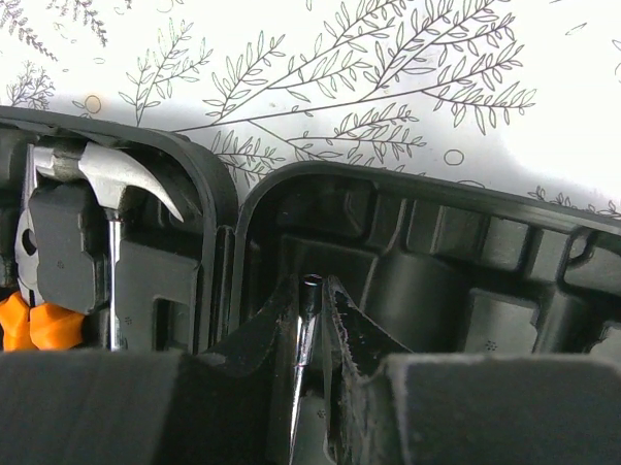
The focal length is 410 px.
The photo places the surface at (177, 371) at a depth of 33mm.
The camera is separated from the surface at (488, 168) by 137mm.
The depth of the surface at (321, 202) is 142mm.
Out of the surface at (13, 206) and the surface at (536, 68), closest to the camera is the surface at (536, 68).
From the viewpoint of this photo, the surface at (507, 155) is 135mm away.
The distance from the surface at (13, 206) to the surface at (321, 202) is 134mm.
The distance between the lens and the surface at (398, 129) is 142mm.
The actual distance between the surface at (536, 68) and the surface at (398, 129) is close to 46mm.
